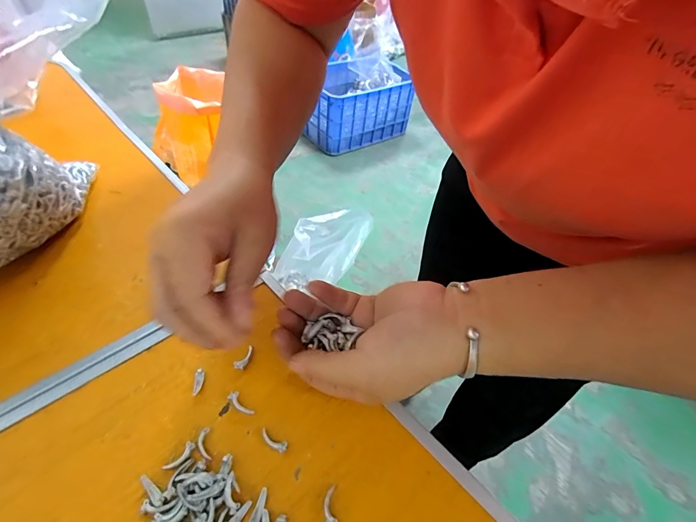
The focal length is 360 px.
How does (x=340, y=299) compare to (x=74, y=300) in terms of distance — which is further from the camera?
(x=74, y=300)

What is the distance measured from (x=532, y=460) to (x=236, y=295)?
97.4 centimetres

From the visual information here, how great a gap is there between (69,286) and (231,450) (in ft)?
0.678

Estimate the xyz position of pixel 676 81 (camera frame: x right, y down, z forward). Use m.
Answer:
(0.120, -0.066, 0.130)

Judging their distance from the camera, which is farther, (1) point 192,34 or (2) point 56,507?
(1) point 192,34

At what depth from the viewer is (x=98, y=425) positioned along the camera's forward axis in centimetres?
23.0

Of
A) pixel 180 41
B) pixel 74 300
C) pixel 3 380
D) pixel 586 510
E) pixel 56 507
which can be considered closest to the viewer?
pixel 56 507

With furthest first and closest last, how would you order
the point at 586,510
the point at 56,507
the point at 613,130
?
1. the point at 586,510
2. the point at 56,507
3. the point at 613,130

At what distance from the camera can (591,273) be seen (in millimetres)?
210

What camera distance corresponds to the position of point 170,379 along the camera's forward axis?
254 millimetres

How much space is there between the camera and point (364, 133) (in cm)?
168.4

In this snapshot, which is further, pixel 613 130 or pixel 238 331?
pixel 238 331

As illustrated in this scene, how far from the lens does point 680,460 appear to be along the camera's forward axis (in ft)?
3.057

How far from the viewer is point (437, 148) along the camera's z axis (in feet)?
5.794

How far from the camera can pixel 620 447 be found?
93.0 centimetres

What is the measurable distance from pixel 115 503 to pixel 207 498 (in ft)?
0.173

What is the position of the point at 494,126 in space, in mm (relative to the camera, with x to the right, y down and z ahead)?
(86, -79, 209)

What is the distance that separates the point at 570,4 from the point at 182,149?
85.4 cm

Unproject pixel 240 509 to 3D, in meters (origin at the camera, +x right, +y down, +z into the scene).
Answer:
(-0.062, 0.143, 0.204)

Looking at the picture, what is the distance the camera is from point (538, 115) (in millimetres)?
184

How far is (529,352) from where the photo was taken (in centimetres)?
19.1

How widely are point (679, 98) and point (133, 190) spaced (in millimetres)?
453

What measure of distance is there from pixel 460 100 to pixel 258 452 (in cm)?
25.5
